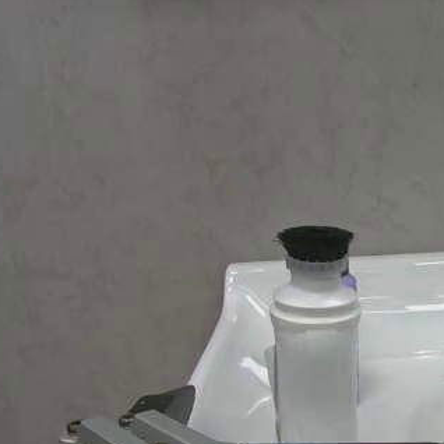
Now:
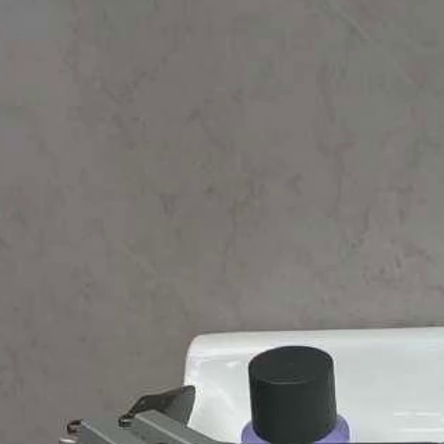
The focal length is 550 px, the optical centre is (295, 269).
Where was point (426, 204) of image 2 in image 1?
[392, 168]
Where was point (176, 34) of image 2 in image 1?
[224, 49]
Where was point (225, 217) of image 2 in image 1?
[253, 177]
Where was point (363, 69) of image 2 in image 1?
[350, 76]
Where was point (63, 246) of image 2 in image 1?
[131, 199]
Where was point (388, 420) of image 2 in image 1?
[370, 315]
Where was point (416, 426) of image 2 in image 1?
[389, 317]
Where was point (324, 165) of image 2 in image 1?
[323, 140]
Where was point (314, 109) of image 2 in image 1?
[317, 102]
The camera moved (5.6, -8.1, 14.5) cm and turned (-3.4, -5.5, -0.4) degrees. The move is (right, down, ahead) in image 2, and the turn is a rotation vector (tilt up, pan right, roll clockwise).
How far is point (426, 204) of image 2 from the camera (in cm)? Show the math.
Same point in image 1: (392, 168)
Lens distortion: small
Without the rotation = (392, 168) rotated by (3.4, 5.5, 0.4) degrees = (450, 132)
Parallax in y = 132 - 204 = -72 px
Pixels from centre = 132 - 269 = -137 px
Depth = (focal length · move down - pixels from centre · move ahead) / parallax = (550 · (-8.1) - (-137) · 14.5) / (-72) = (-4455 - (-1986.5)) / (-72) = -2468.5 / (-72) = 34.3 cm
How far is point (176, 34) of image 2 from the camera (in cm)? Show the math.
Same point in image 1: (224, 49)
Lens distortion: small
Without the rotation = (224, 49) rotated by (3.4, 5.5, 0.4) degrees = (278, 12)
Parallax in x = 278 - 176 = 102 px
Pixels from centre = 278 - 295 = -17 px
Depth = (focal length · move right - pixels from centre · move ahead) / parallax = (550 · 5.6 - (-17) · 14.5) / 102 = (3080 - (-246.5)) / 102 = 3326.5 / 102 = 32.6 cm
